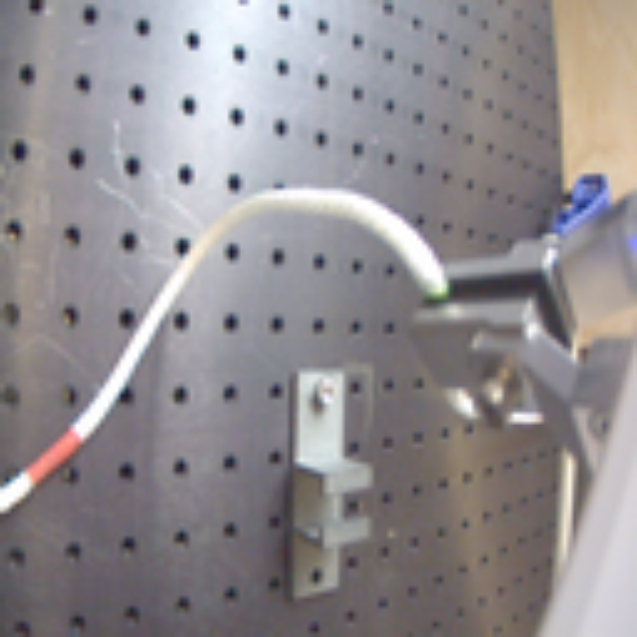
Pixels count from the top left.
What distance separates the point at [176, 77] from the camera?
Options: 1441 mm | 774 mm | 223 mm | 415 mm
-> 223 mm
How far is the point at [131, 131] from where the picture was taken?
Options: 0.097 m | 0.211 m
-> 0.211 m
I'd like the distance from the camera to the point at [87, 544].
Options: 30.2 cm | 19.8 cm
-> 19.8 cm
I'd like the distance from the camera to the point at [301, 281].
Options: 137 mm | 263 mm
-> 263 mm
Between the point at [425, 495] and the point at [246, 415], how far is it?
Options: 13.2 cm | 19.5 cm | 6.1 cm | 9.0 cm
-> 13.2 cm
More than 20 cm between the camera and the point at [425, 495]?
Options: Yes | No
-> Yes
